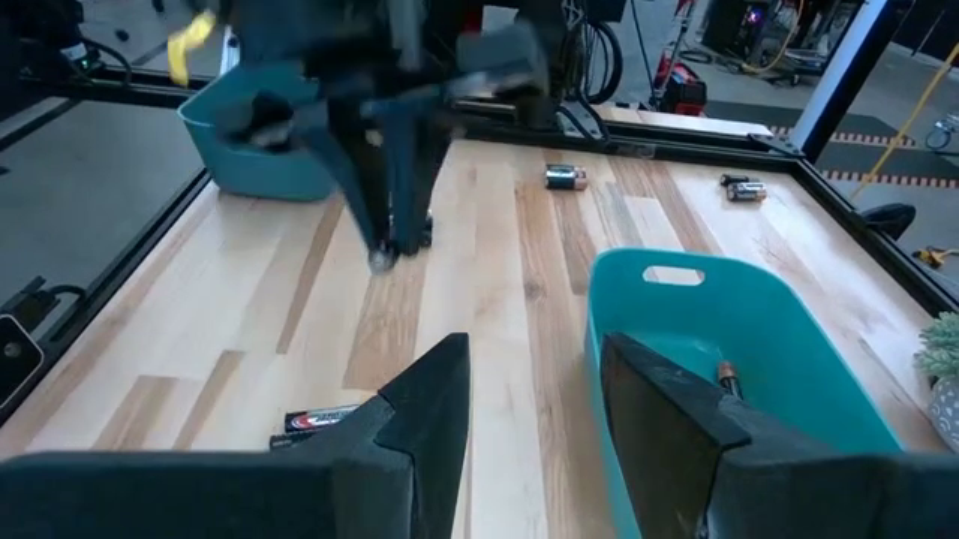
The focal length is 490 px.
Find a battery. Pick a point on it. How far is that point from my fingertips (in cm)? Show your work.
Where the fingertips would meet: pixel (532, 354), depth ≈ 10.9 cm
Battery: pixel (564, 174), depth ≈ 56.8 cm
Ahead = object depth - fingertip depth = 56.8 - 10.9 = 45.9 cm
Right of the fingertips ≈ 8.1 cm
Down from the fingertips ≈ -13.3 cm
Straight-line distance = √(ahead² + right² + down²) = √(45.9² + 8.1² + (-13.3)²) = 48.5 cm
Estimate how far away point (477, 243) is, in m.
0.473
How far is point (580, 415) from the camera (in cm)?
33.5
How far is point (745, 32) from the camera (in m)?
4.158
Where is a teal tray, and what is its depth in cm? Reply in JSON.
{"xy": [734, 319], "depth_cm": 37.5}
